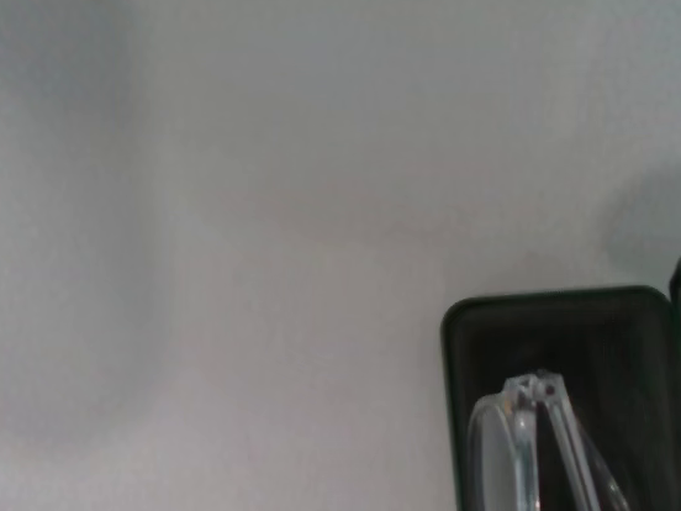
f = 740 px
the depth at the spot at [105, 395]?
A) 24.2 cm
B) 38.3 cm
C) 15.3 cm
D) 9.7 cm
A
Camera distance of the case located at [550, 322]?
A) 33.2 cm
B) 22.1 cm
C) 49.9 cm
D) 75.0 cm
B
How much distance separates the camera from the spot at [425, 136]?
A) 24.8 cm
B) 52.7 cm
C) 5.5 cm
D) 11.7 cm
A
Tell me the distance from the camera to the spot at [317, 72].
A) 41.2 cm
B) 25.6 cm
B
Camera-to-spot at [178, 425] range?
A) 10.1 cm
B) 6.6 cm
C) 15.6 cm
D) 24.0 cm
D
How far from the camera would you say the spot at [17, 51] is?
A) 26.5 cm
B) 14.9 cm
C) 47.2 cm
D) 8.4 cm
A
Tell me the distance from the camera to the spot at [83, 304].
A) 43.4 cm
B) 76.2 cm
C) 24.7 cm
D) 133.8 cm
C
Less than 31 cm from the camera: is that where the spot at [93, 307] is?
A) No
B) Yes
B
